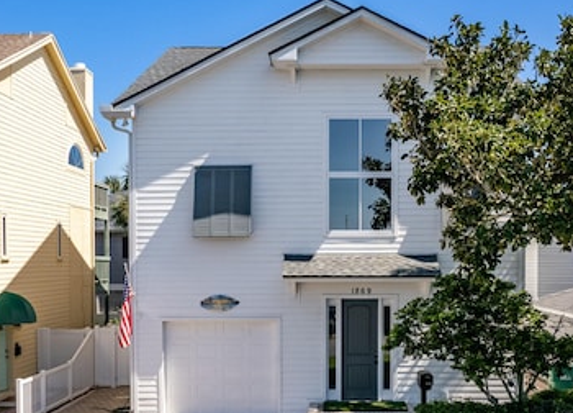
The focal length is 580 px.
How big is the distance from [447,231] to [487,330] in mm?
2109

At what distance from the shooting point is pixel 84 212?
77.3 feet

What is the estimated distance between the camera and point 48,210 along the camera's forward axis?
2043 cm

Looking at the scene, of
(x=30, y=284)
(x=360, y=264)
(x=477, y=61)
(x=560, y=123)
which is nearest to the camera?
(x=560, y=123)

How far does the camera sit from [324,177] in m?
14.2

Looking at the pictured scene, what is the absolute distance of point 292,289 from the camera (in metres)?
14.0

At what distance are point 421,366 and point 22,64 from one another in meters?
15.1

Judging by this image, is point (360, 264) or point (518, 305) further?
point (360, 264)

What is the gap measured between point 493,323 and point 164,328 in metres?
7.87

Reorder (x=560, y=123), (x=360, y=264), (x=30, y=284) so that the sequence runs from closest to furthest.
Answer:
(x=560, y=123) → (x=360, y=264) → (x=30, y=284)

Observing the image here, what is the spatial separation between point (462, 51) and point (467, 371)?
6.30m

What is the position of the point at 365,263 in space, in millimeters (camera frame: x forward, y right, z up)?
(13659, 1911, -1366)

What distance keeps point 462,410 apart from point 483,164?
5.12 m

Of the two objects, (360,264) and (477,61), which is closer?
(477,61)

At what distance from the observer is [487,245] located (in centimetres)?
993

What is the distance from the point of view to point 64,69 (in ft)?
70.1

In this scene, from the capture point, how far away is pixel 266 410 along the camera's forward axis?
14.1 m

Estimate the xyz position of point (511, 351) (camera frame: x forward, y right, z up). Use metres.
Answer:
(10.99, 4.45, -2.86)

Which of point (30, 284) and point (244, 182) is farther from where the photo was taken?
point (30, 284)

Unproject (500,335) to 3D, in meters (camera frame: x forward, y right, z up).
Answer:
(10.94, 4.19, -2.52)

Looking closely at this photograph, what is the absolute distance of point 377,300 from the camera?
1392 cm

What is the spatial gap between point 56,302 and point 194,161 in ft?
30.5

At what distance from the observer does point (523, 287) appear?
43.6 ft
